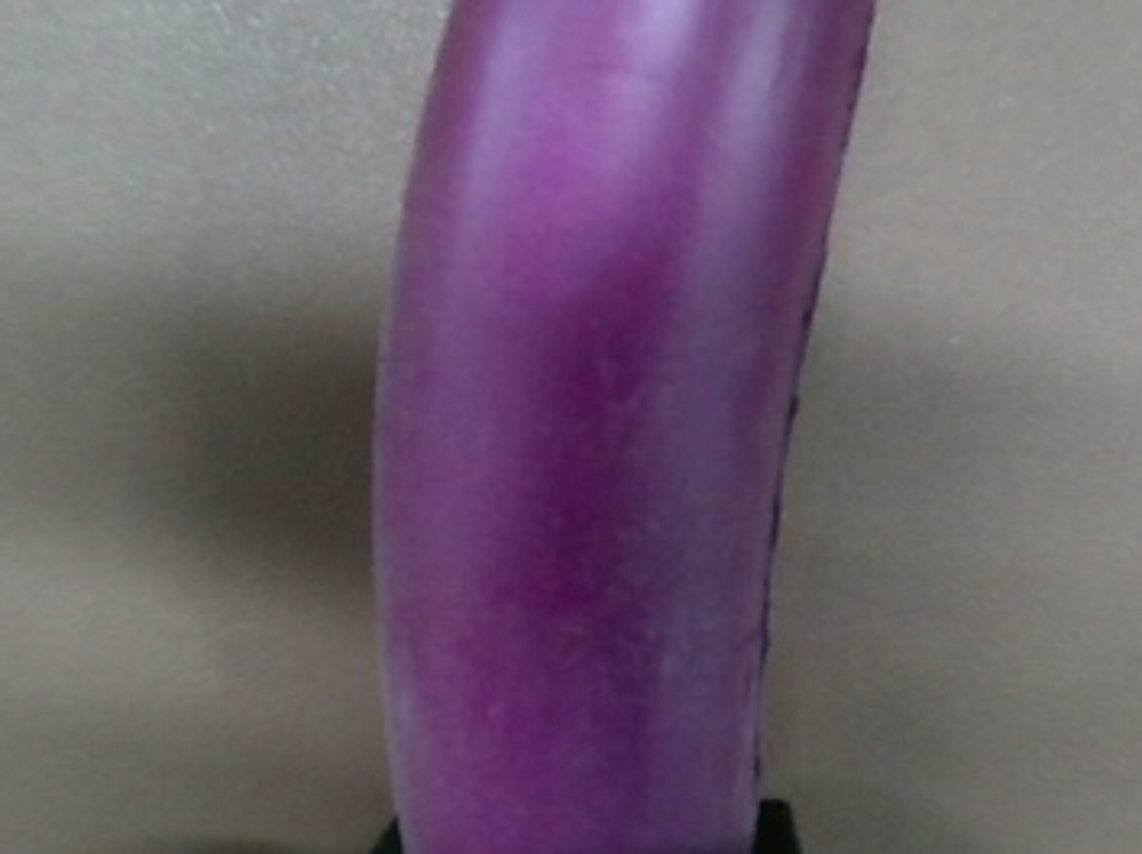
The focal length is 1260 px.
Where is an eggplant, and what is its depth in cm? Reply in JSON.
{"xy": [655, 40], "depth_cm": 9.0}
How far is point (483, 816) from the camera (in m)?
0.112
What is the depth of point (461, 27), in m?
0.098
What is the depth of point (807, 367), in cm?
15.3
